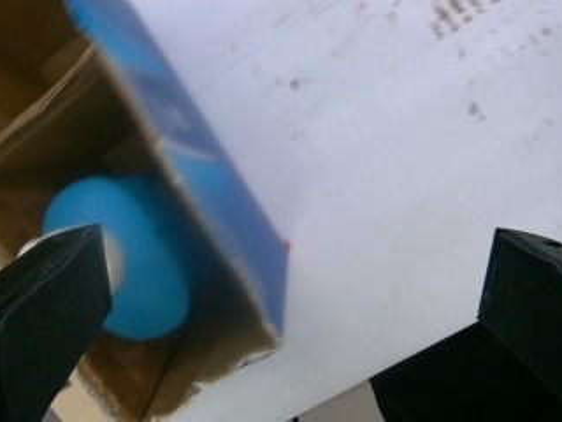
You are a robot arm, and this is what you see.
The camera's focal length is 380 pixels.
**Question:** If I'm looking through this camera, how far away is the spot at column 378, row 345 in m? Format: JSON
**Answer:** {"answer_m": 0.349}

**Question:** Can you tell how far the spot at column 529, row 81 is from the camera in m? Format: JSON
**Answer:** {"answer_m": 0.311}

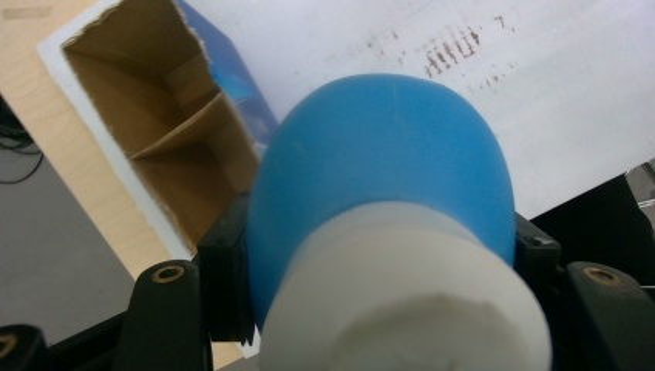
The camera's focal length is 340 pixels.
**Question:** If I'm looking through this camera, how far away is the spot at column 230, row 337 in m? Format: JSON
**Answer:** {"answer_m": 0.091}

**Question:** Can you tell how far the spot at column 535, row 167 is from the camera in m? Format: JSON
**Answer:** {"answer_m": 0.423}

